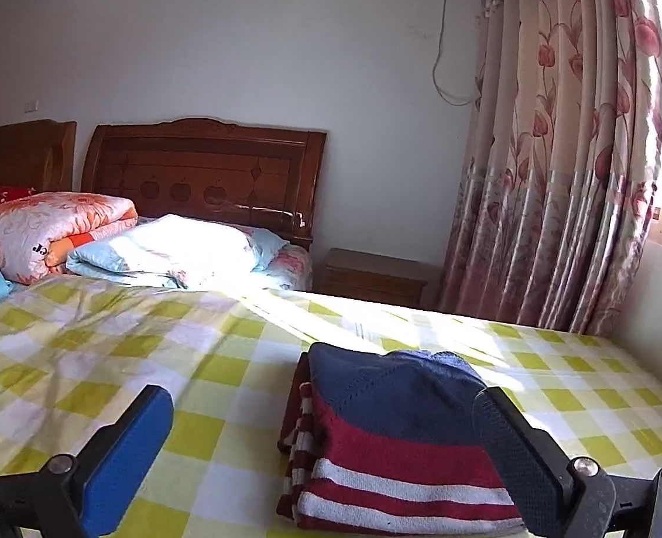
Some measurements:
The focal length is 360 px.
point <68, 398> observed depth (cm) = 26.7
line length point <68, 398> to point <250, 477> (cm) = 19.9
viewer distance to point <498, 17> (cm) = 127.9
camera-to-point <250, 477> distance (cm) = 24.6
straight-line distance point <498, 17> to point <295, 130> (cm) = 121.6
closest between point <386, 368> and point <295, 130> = point <386, 368>
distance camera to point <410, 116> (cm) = 174.1
